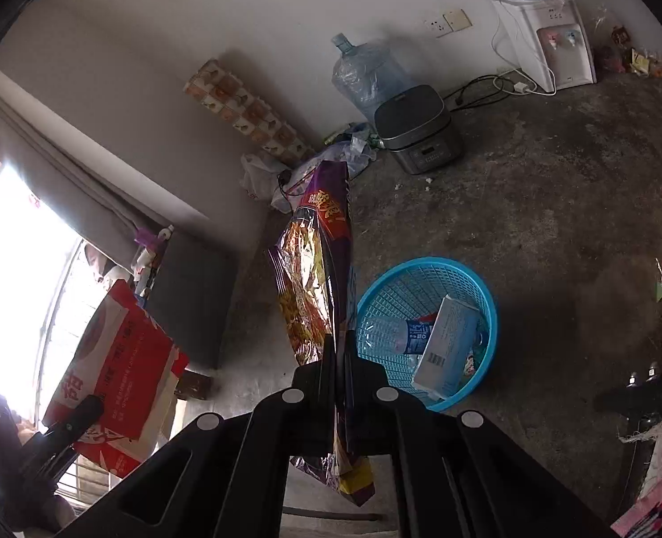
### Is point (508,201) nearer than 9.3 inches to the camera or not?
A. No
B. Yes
A

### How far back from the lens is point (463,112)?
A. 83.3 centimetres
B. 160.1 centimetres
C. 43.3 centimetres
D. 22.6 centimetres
A

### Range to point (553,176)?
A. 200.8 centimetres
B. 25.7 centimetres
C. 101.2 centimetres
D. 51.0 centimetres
D

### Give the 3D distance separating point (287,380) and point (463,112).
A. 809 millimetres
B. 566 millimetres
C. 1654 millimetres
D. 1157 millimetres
D

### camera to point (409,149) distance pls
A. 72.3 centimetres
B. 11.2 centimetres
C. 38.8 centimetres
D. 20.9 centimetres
A

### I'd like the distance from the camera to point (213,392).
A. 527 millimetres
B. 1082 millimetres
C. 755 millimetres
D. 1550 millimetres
B

